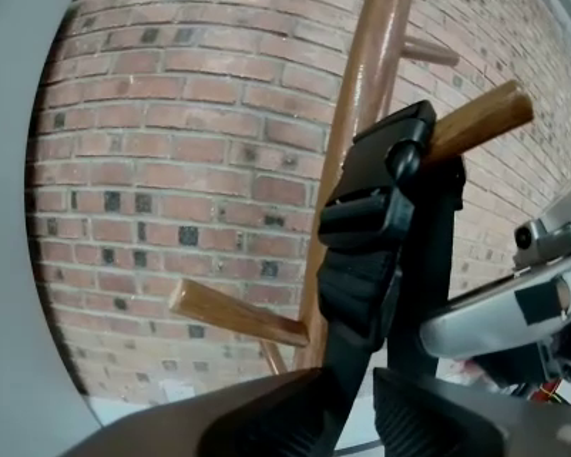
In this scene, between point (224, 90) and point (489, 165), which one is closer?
point (224, 90)

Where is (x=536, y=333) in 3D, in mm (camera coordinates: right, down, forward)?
(112, 45, 46)

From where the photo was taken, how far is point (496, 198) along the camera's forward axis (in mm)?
492

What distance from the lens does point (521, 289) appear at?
2.21 inches

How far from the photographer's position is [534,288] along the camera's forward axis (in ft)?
0.172

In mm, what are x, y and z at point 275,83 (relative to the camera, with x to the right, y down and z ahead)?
(-33, -292, 416)

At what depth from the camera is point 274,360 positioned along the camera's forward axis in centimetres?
21.1

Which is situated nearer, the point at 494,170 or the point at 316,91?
the point at 316,91

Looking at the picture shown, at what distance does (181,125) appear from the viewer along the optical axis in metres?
0.420

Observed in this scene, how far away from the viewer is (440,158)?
0.072m

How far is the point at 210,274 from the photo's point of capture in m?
0.479

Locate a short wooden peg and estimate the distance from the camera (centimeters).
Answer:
[477,123], 5.7 centimeters

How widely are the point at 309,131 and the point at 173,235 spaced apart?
35.1 centimetres

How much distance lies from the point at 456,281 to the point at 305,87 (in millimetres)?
705

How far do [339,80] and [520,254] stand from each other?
1.532ft

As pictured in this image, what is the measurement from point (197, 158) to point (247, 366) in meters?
0.524

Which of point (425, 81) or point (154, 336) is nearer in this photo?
point (425, 81)

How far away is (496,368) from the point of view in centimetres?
7.5
